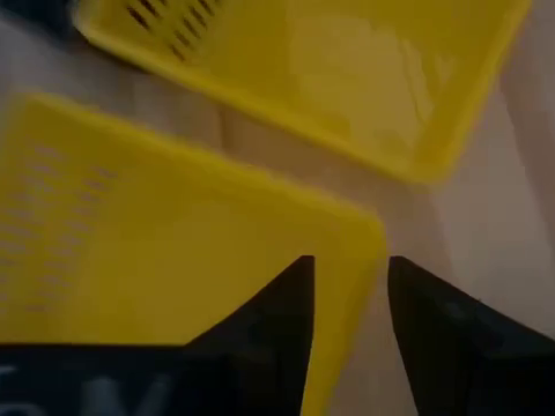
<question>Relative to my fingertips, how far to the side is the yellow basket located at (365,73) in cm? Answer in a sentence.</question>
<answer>The left/right gap between the gripper fingers and the yellow basket located at (365,73) measures 1.0 cm to the right.</answer>
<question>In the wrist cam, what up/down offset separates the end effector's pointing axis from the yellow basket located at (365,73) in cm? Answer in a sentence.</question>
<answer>According to the wrist camera, the yellow basket located at (365,73) sits relative to the claw's center line at 5.7 cm up.</answer>
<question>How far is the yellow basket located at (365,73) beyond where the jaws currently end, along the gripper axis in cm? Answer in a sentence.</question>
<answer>Only counting the approach direction, the yellow basket located at (365,73) is forward of the fingertip plane by 9.6 cm.</answer>
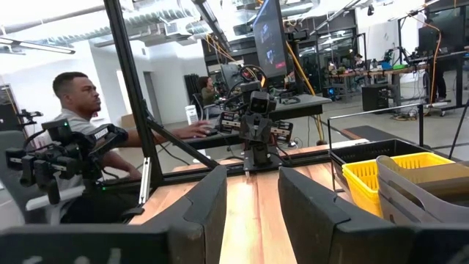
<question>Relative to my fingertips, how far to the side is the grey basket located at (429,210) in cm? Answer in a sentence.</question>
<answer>The left/right gap between the gripper fingers and the grey basket located at (429,210) measures 17.6 cm to the right.</answer>
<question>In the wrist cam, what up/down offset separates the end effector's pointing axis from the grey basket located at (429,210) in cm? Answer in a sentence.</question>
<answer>According to the wrist camera, the grey basket located at (429,210) sits relative to the claw's center line at 9.1 cm down.</answer>
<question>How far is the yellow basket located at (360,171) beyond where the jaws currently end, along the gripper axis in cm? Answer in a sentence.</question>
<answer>Only counting the approach direction, the yellow basket located at (360,171) is forward of the fingertip plane by 27.9 cm.</answer>
